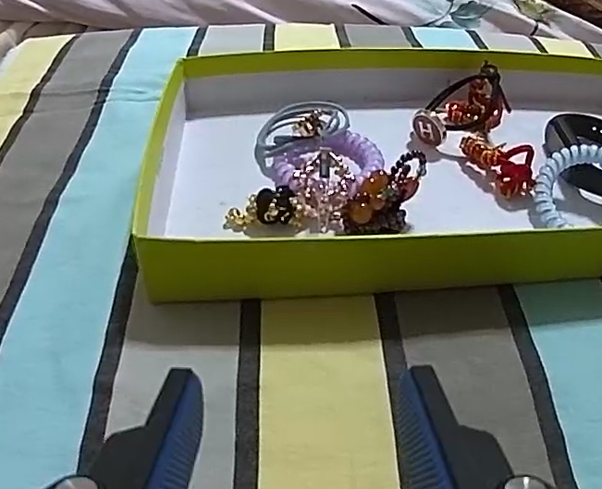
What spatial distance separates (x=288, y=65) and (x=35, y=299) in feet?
0.607

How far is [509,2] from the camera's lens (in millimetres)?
560

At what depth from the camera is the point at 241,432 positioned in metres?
0.179

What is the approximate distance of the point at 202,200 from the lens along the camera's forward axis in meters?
0.262

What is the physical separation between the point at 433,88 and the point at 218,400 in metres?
0.224

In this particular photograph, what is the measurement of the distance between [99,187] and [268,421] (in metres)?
0.154

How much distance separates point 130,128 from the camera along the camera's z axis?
12.14 inches

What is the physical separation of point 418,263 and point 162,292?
3.86 inches

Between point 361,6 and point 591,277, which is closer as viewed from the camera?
point 591,277

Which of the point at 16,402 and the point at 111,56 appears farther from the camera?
the point at 111,56

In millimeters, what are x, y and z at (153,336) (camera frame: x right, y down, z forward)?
(-55, 34, 207)

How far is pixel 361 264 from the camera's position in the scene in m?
0.208

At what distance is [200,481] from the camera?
16.6 centimetres

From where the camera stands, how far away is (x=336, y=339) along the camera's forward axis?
20.7 cm

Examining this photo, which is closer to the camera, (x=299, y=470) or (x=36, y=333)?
(x=299, y=470)

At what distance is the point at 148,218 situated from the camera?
0.221 m

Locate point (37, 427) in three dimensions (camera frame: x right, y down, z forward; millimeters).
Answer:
(-91, 64, 175)

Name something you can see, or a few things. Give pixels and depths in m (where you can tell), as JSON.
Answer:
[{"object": "lime-green tray", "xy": [425, 262], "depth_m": 0.209}, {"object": "pale blue coil tie", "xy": [585, 187]}, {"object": "purple coil tie", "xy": [370, 155]}, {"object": "striped cloth", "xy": [27, 321], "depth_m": 0.209}]
